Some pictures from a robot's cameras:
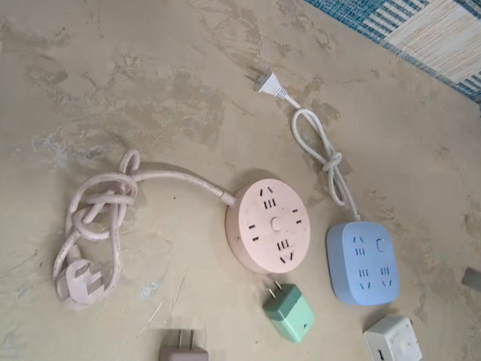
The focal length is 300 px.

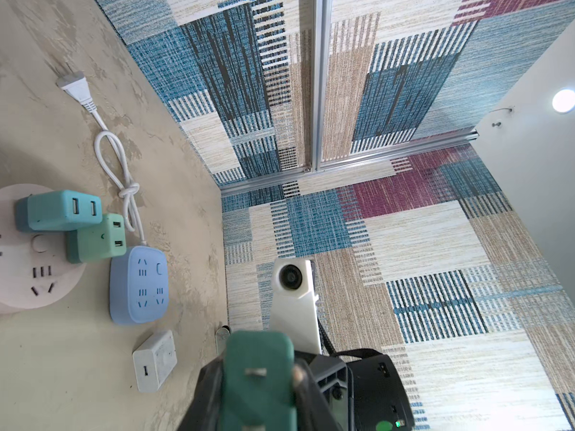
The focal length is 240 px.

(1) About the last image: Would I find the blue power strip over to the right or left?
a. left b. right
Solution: a
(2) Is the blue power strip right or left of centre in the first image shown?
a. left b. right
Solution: b
